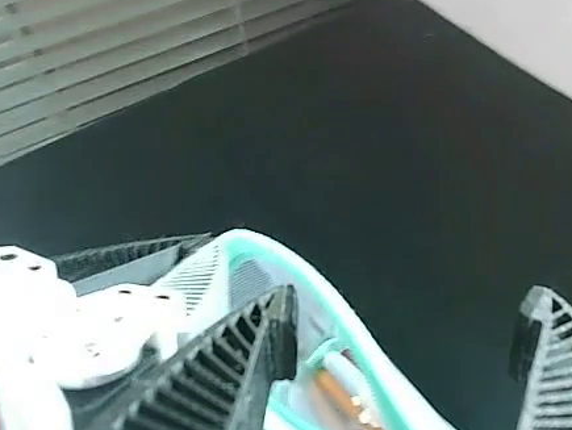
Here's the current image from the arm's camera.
Who is nearer to the camera, pixel (254, 424) or pixel (47, 94)? -> pixel (254, 424)
Which lies at the greater depth: pixel (243, 374) or pixel (138, 82)? -> pixel (138, 82)
How far away does pixel (226, 111) sit from the point where this was shot? -> 64.1 centimeters
Distance to pixel (522, 124) exceeds distance to pixel (555, 368) by how much? -> 46.5 centimeters
Q: distance between pixel (243, 374) and pixel (47, 94)? -> 57.6 centimeters
